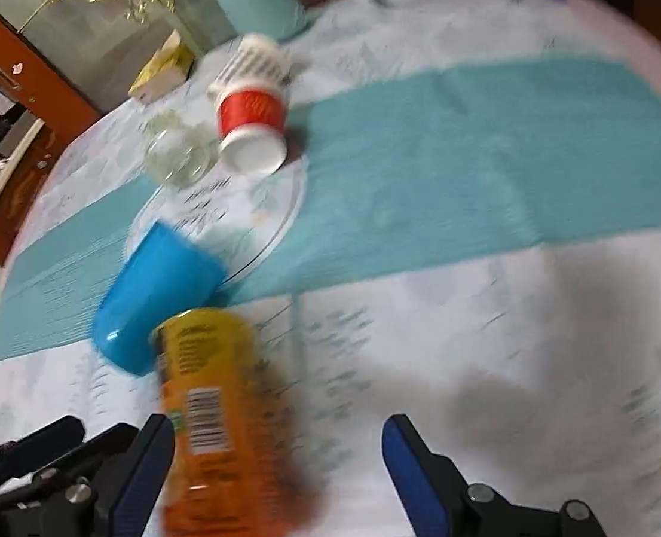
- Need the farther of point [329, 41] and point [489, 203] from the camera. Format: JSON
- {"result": "point [329, 41]"}
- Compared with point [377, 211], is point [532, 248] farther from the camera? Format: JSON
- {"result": false}
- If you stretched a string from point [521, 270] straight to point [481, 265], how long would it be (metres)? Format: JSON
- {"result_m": 0.025}
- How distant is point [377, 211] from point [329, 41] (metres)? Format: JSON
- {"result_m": 0.327}
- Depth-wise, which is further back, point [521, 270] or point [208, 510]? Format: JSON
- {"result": "point [521, 270]"}
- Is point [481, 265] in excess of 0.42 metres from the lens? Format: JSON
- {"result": false}
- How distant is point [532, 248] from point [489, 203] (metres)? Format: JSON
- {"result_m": 0.042}
